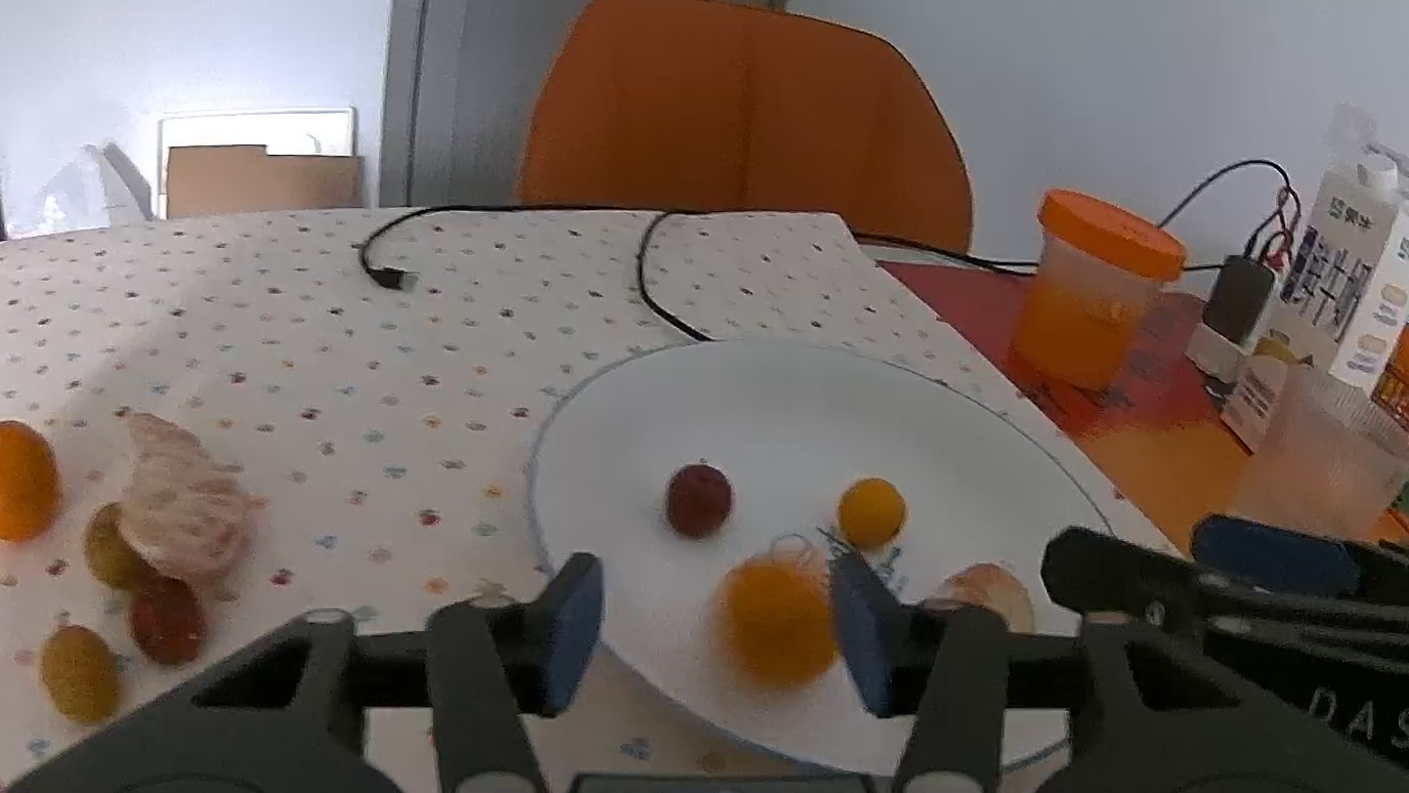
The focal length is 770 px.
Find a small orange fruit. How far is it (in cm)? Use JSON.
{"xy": [869, 510], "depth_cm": 27.1}
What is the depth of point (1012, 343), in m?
0.498
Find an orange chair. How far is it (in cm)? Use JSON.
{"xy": [744, 105], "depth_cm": 74.9}
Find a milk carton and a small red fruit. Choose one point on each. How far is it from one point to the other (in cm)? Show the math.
Milk carton: pixel (1369, 279), depth ~ 34.2 cm
Small red fruit: pixel (698, 500), depth ~ 26.0 cm
Gap in the image plane ~ 42.0 cm
Depth gap = 34.2 - 26.0 = 8.2 cm
Straight-line distance = sqrt(gap in the image plane**2 + depth gap**2) = sqrt(42.0**2 + 8.2**2) = 42.8 cm
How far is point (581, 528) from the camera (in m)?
0.226
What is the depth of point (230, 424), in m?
0.262
